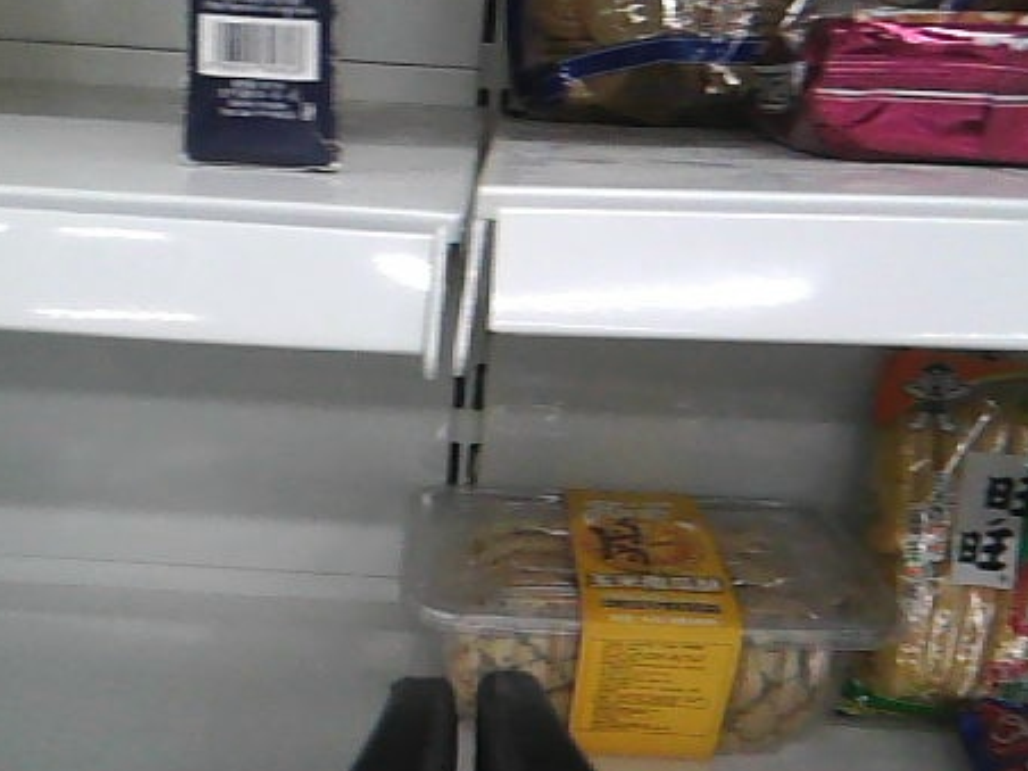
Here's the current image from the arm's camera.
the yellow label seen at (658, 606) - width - 0.072 m
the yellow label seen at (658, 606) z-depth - 0.520 m
